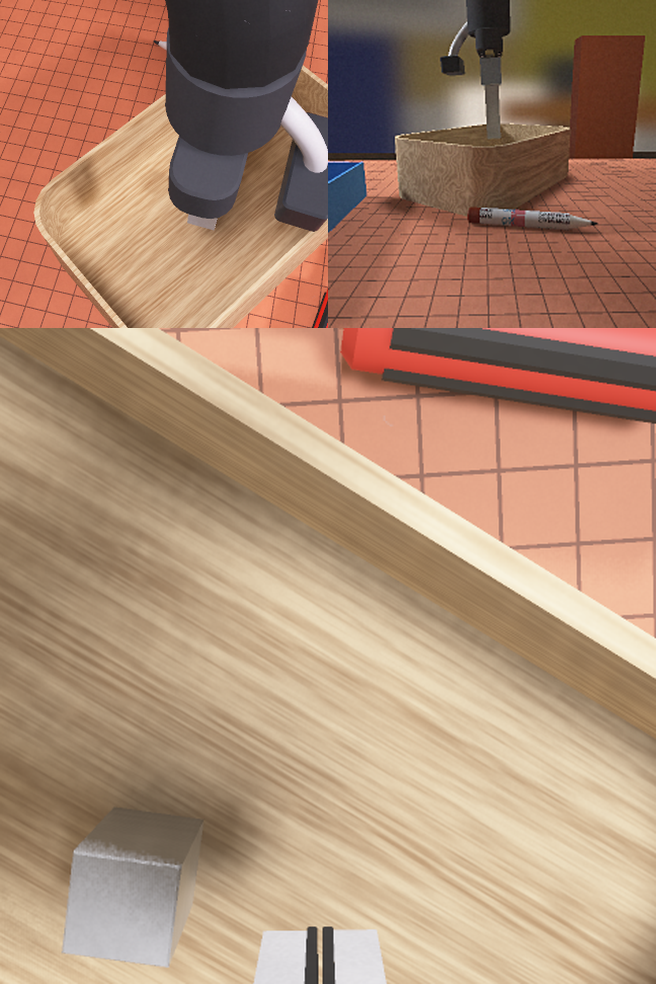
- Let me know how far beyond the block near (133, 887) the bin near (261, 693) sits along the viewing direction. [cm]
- 2.6 cm
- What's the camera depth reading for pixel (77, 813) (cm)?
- 16.3 cm
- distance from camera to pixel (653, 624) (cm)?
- 16.5 cm
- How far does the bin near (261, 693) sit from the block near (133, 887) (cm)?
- 5.2 cm
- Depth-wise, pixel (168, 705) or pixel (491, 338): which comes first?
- pixel (491, 338)
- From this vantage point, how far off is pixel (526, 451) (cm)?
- 16.1 cm
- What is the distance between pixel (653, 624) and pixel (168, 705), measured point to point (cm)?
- 12.1 cm
